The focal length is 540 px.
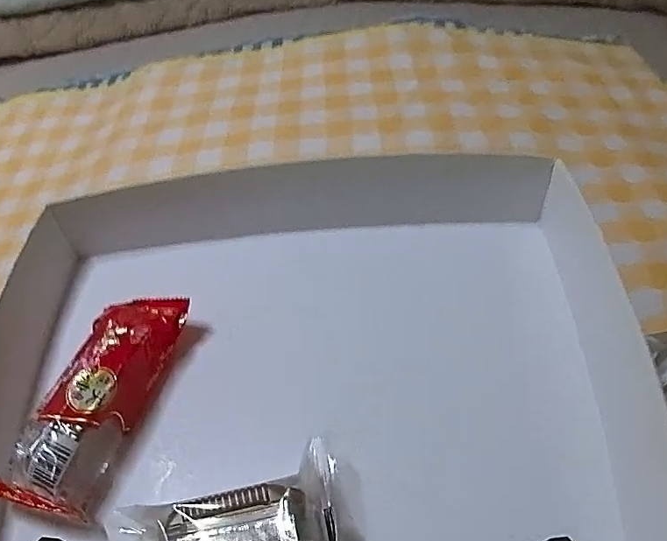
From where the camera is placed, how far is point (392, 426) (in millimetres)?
226

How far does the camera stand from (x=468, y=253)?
290mm

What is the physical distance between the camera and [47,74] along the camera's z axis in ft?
1.921

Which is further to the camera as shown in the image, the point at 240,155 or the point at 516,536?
the point at 240,155

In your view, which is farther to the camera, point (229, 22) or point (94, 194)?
point (229, 22)

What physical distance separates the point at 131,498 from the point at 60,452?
0.127 ft

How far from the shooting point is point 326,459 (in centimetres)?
21.3

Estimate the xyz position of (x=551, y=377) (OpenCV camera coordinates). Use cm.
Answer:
(10.3, 4.6, 23.5)

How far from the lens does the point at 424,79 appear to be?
0.416 m

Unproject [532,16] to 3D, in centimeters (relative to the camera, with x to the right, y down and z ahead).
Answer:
(23.6, -31.6, 56.9)

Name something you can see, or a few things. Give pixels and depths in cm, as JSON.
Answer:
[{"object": "white shallow box", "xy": [603, 250], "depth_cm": 23.0}, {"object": "red snack bar", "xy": [103, 399], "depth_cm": 21.8}]

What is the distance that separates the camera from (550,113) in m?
0.379

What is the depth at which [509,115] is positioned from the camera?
378 mm

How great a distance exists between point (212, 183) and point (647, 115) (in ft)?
1.120

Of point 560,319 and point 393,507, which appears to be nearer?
point 393,507

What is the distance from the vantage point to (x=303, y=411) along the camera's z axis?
0.235m

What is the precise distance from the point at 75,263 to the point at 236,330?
5.00 inches

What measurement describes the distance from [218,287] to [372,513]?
14.9 centimetres
